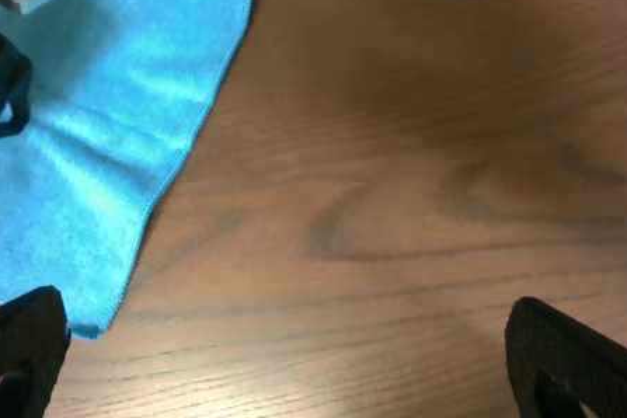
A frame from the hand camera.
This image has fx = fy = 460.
Operator: Looking at the gripper, is the cloth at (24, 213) off to its left or its right?
Options: left | right
Robot: left
Operator: Still short of the cloth after the jaws advance 10cm straight ahead?
Options: No | Yes
Robot: Yes
